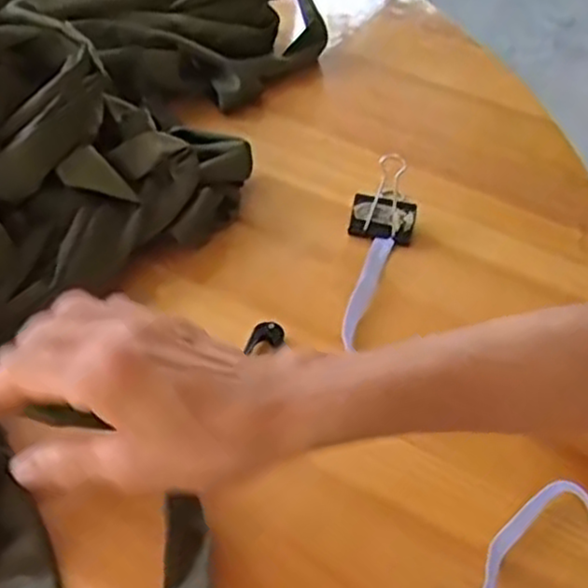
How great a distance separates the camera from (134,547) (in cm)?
34.8

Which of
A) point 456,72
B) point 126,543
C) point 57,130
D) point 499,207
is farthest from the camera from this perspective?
point 456,72

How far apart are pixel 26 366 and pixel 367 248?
0.258m

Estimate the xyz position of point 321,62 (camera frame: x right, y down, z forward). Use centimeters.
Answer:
(2.4, -19.3, 64.7)

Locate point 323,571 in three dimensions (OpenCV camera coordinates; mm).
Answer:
(14, 132, 342)

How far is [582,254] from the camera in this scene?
48.9 centimetres

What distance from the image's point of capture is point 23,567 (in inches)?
13.06

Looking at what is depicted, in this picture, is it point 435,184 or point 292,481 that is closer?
point 292,481

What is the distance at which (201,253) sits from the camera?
1.595ft

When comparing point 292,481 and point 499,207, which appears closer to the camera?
point 292,481

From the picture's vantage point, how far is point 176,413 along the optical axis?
274 millimetres

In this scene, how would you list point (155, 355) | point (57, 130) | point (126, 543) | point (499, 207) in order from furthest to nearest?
point (499, 207)
point (57, 130)
point (126, 543)
point (155, 355)

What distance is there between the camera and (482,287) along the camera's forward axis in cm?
46.6

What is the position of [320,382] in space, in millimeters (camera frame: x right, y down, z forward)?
(11, 36, 296)

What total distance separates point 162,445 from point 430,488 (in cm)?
16.0

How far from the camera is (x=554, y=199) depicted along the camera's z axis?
0.521 meters

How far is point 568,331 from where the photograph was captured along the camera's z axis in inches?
12.41

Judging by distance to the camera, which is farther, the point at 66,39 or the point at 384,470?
the point at 66,39

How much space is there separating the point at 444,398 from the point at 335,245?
19.9cm

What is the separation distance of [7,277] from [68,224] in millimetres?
47

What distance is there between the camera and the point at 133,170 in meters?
0.474

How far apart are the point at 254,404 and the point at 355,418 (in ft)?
0.144

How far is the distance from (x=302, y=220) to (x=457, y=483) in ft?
0.698
